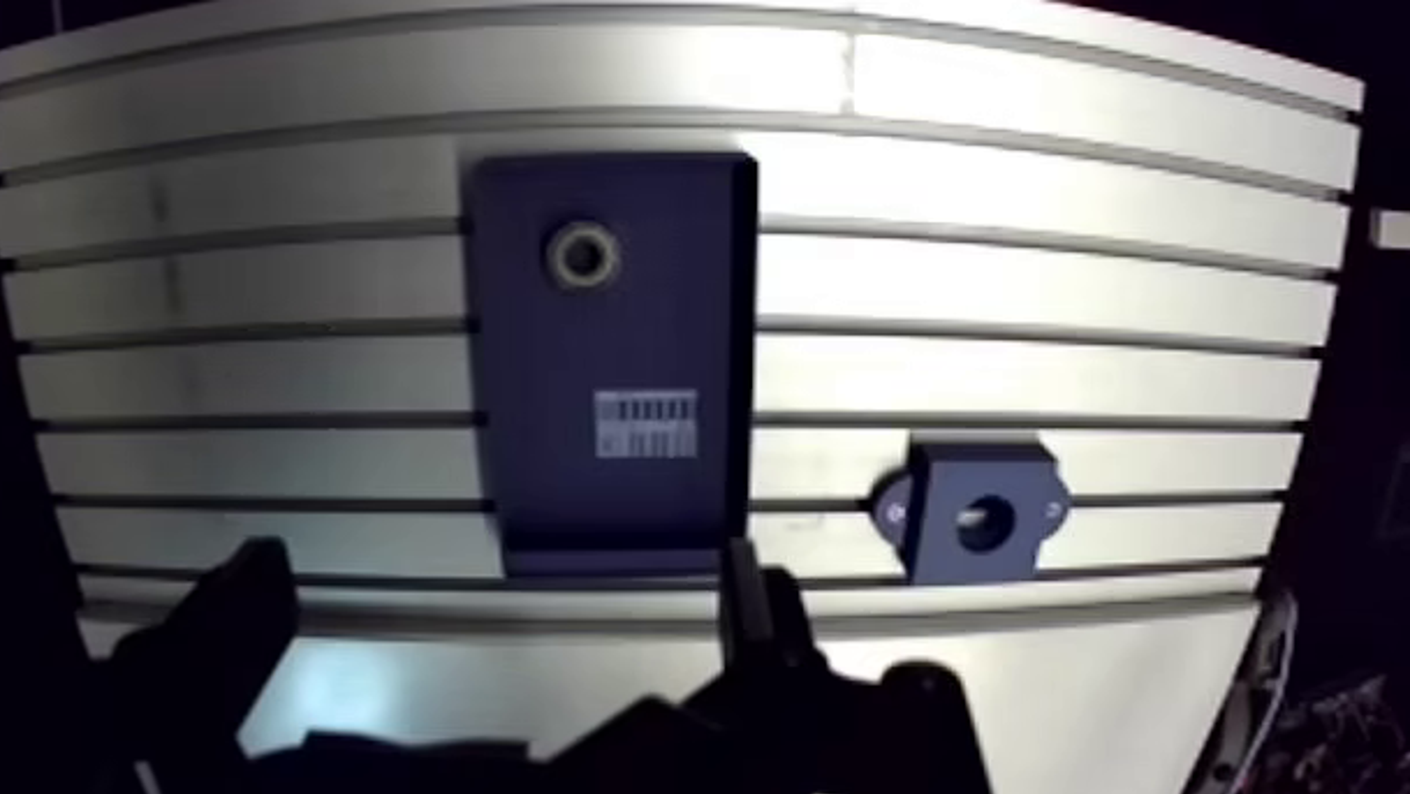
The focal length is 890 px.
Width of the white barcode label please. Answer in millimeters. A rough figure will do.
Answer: Something like 33 millimetres.
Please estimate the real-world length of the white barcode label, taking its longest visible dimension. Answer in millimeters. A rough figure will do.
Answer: close to 50 millimetres
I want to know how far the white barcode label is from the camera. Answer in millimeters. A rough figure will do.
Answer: It's roughly 443 millimetres from the lens.
